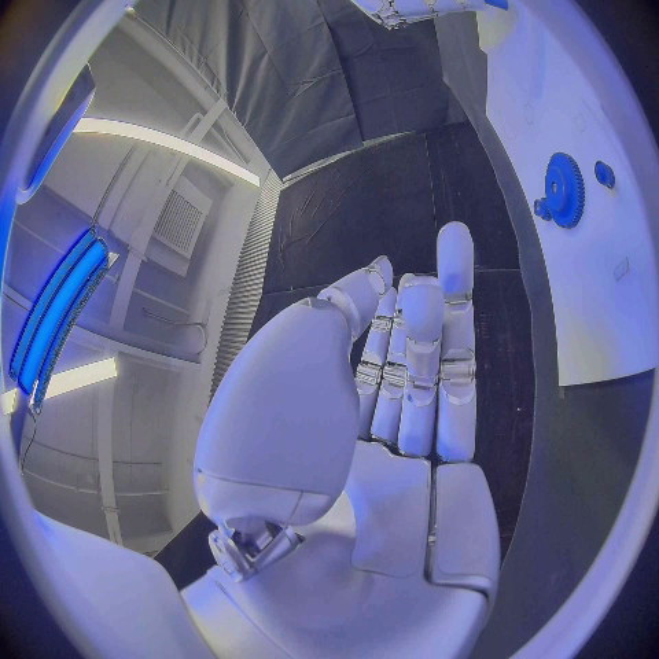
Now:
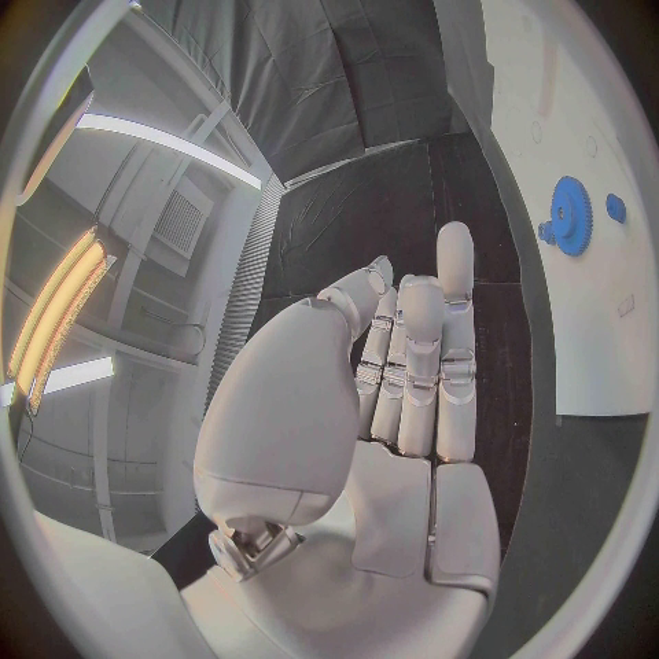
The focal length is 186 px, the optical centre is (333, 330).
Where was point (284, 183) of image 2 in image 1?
[283, 178]
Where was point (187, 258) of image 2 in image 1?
[187, 258]
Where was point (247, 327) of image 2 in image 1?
[249, 323]
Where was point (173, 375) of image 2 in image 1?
[176, 374]
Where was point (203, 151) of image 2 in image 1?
[201, 150]
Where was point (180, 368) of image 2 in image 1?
[183, 367]
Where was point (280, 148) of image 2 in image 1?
[278, 144]
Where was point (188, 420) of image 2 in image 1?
[192, 419]
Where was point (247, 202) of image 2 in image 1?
[246, 199]
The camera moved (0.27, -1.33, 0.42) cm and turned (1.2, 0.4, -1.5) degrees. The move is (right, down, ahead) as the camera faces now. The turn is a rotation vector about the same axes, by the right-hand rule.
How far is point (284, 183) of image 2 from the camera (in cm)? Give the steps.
In image 1: (283, 178)
Lens distortion: too large to triangulate
Depth ≈ 137.1 cm
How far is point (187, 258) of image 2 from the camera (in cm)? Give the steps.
In image 1: (187, 258)
Lens distortion: too large to triangulate
Depth ≈ 152.4 cm
